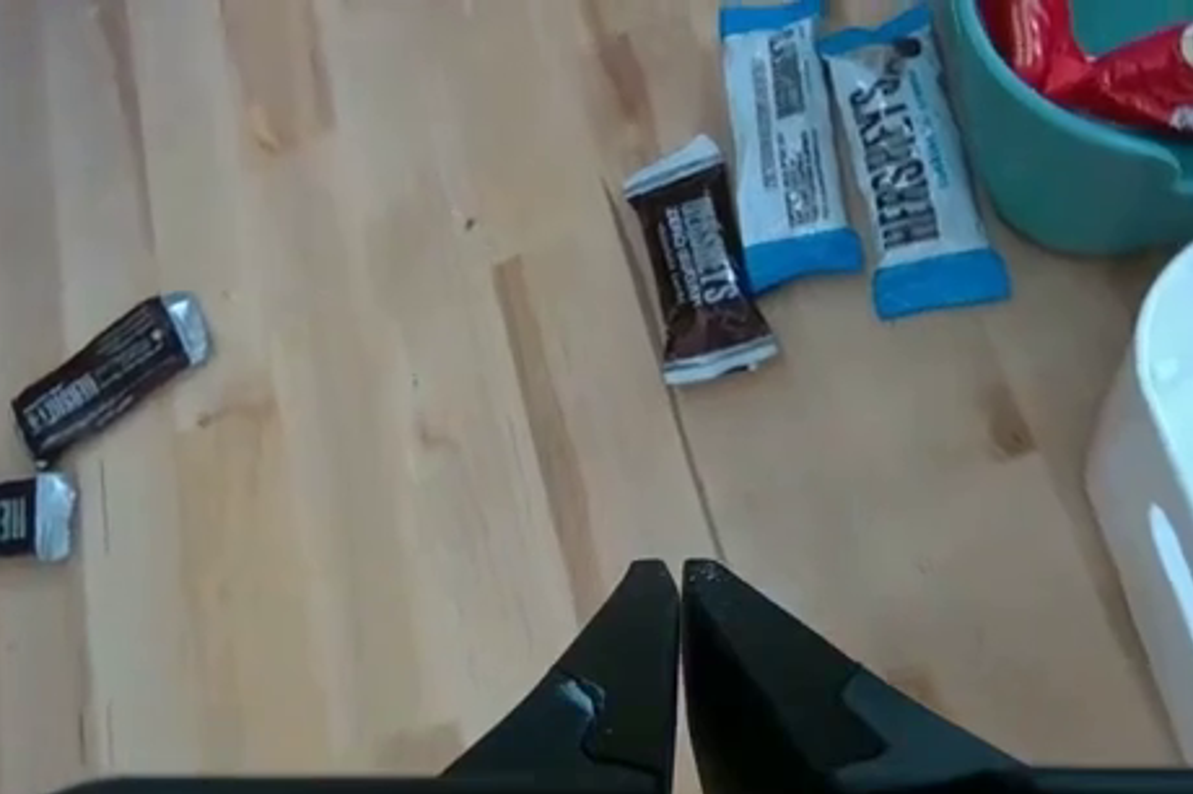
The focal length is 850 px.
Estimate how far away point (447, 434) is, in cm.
26.9
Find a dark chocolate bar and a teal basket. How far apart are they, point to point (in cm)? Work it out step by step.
Dark chocolate bar: at (146, 348), depth ≈ 30.4 cm
Teal basket: at (1103, 190), depth ≈ 17.3 cm
Offset in the image plane ≈ 26.9 cm
Depth offset = 30.4 - 17.3 = 13.1 cm
Distance = √(offset in the image plane² + depth offset²) = √(26.9² + 13.1²) = 29.9 cm
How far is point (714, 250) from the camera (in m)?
0.243
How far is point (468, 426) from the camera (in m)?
0.268
